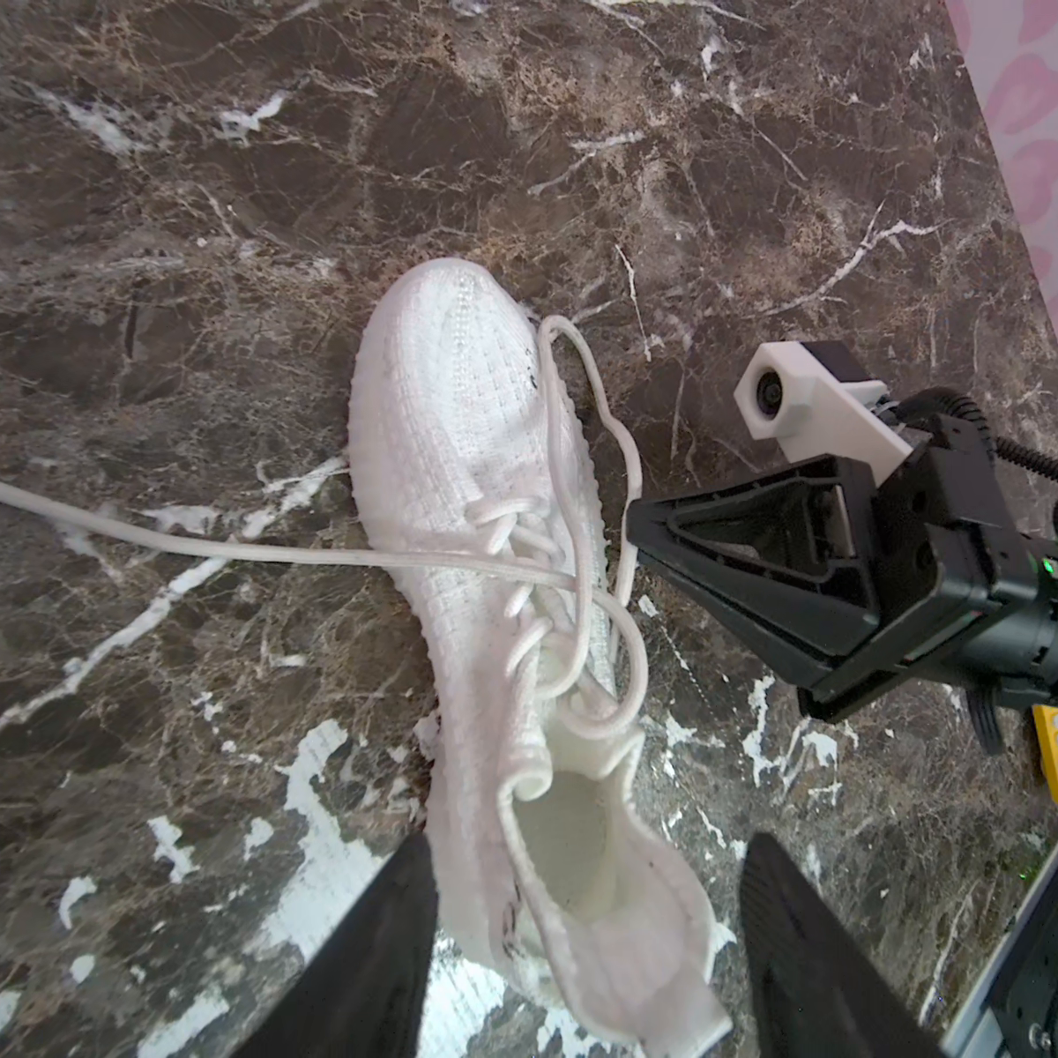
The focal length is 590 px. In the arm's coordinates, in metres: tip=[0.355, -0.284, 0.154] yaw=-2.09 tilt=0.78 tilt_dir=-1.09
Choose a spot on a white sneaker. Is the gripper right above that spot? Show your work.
White sneaker: at (434, 465)
Spot straight below the gripper: (393, 738)
Offset right in the image ≈ 0.000 m
Offset up in the image ≈ 0.086 m
Image right, in the arm's axes = (cos(yaw), sin(yaw)) = (cos(-2.09), sin(-2.09)) = (-0.496, -0.868)
Image up, in the arm's axes = (-sin(yaw), cos(yaw)) = (0.868, -0.496)
Move = offset right · image right + offset up · image up = 0.000 · (-0.496, -0.868) + 0.086 · (0.868, -0.496) = (0.075, -0.043) m
New position = tip + move = (0.355, -0.284) + (0.075, -0.043) = (0.430, -0.327) m
Length of the move = √(0.075² + (-0.043)²) = 0.086 m
Lined up (within 0.02 m)? 0.086 ≥ 0.02, so no
